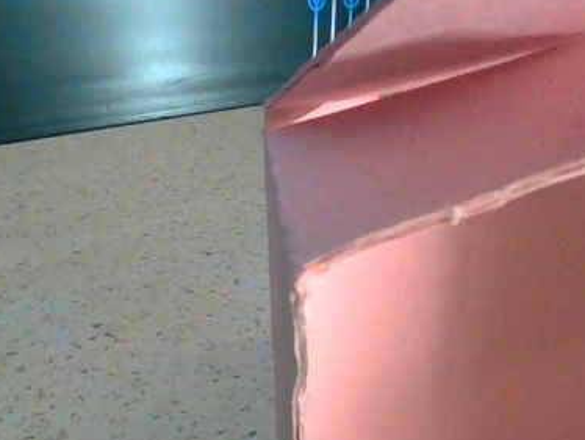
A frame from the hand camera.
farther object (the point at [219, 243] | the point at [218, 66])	The point at [218, 66]
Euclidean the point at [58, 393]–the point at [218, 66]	35.8 cm
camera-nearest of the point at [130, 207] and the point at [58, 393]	The point at [58, 393]
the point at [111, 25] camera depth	47.5 cm
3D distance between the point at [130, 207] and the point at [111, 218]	1.7 cm
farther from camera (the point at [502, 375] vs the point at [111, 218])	The point at [111, 218]
